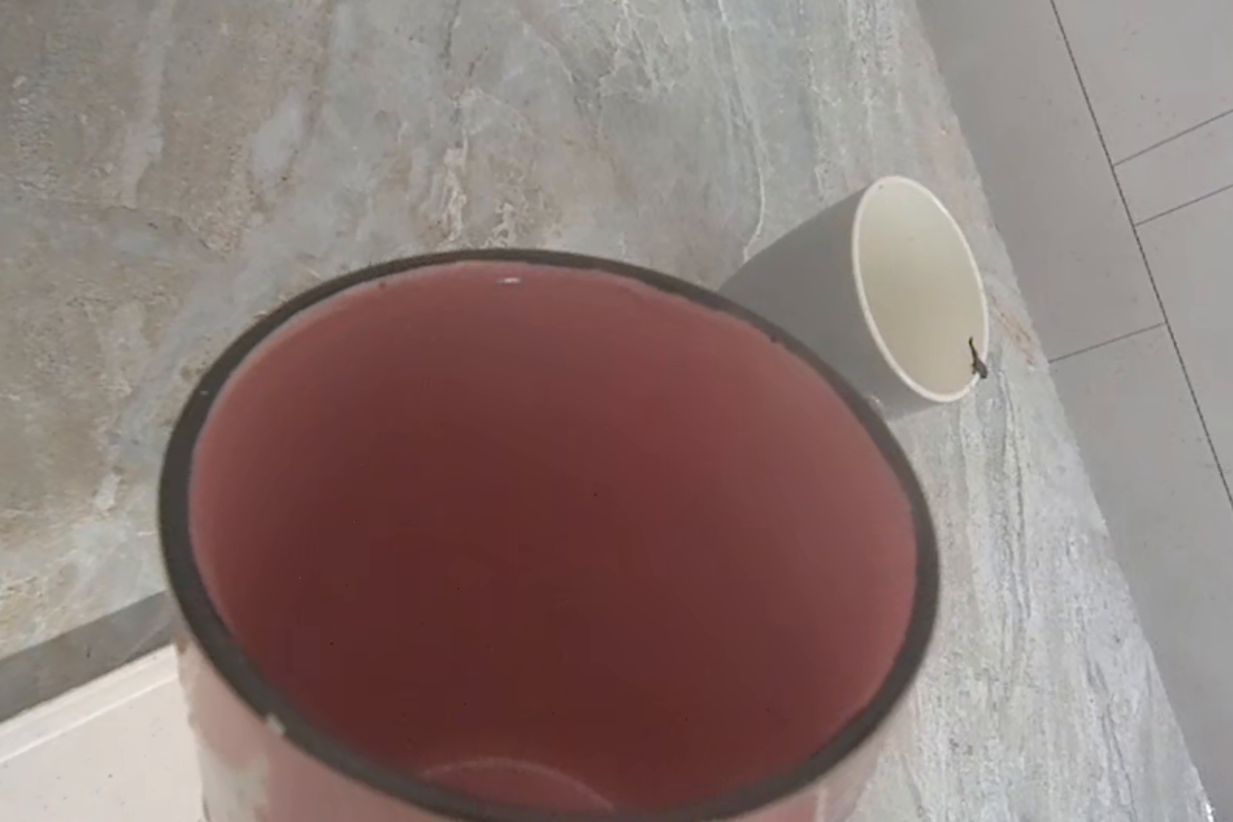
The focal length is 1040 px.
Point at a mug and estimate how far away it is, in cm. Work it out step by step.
Position in the image: (839, 256)
Endpoints: (801, 223), (986, 359)
Apparent span = √((986 - 801)² + (359 - 223)²) = 230 px
Actual span ≈ 8.7 cm
Distance = focal length · actual span / apparent span = 1040 · 8.7 / 230 = 39.3 cm
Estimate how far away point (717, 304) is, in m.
0.144
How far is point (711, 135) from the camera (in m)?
0.491
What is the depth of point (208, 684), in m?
0.098
